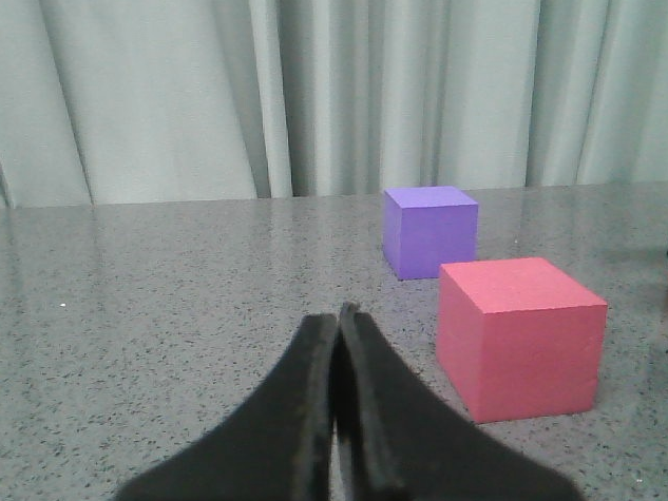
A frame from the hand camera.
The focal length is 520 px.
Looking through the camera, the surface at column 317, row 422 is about 7.5cm away.
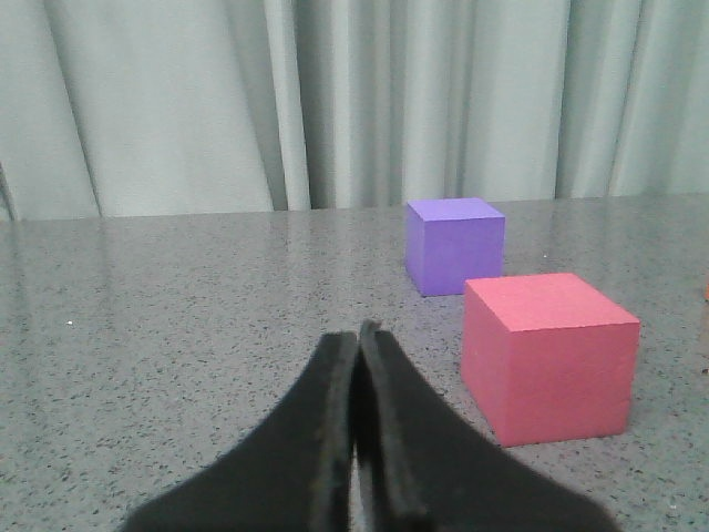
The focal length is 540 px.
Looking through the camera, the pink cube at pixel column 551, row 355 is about 23.7cm away.
